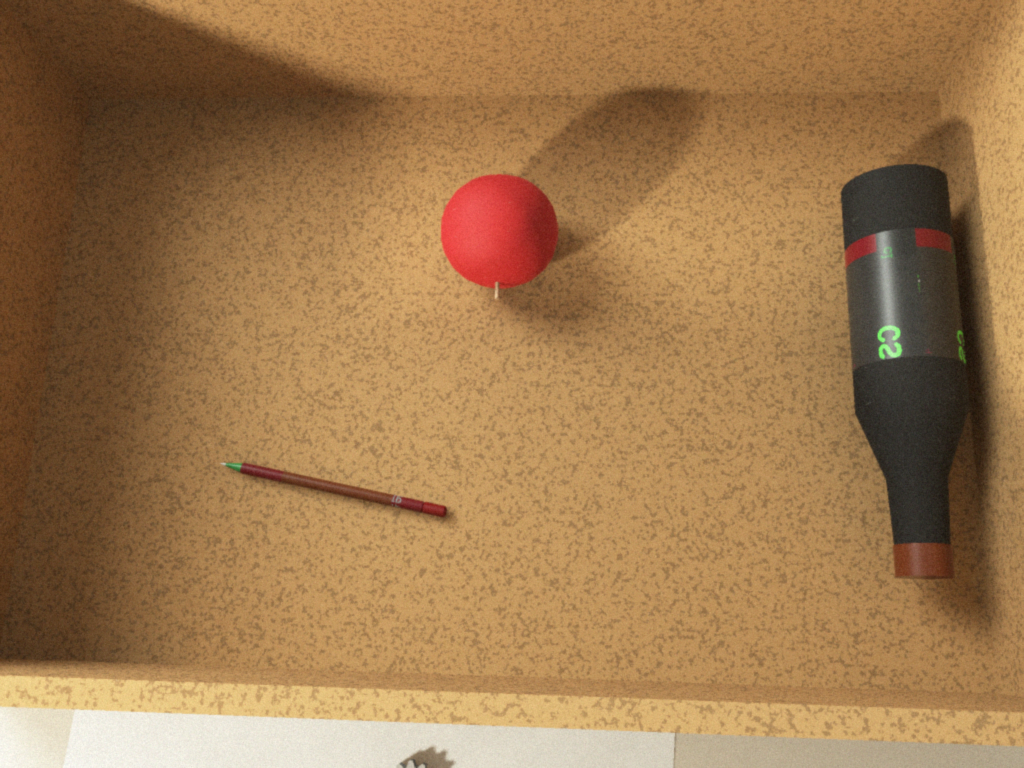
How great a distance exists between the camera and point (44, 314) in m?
0.603

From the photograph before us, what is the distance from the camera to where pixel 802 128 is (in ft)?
2.018

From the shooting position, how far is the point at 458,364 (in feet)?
1.930

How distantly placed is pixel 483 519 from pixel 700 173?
0.264 meters

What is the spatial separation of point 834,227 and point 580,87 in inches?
7.43

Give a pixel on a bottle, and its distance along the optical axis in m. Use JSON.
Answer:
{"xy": [907, 351], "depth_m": 0.512}

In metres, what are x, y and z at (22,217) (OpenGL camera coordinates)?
(-0.301, 0.102, -0.578)

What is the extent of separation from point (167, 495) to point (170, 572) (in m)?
0.047

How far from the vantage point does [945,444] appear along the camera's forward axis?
50.7 centimetres

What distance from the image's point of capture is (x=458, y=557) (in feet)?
1.828

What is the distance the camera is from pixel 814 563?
0.543 m

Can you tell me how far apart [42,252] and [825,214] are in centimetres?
50.0

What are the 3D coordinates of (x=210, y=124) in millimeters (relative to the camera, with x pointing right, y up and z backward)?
(-207, 178, -645)

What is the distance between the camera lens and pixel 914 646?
1.730ft

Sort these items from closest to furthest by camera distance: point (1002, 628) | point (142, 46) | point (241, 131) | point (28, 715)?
1. point (1002, 628)
2. point (28, 715)
3. point (142, 46)
4. point (241, 131)

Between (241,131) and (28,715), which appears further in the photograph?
(241,131)

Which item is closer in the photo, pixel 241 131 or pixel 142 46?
pixel 142 46

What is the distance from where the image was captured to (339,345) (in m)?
0.597
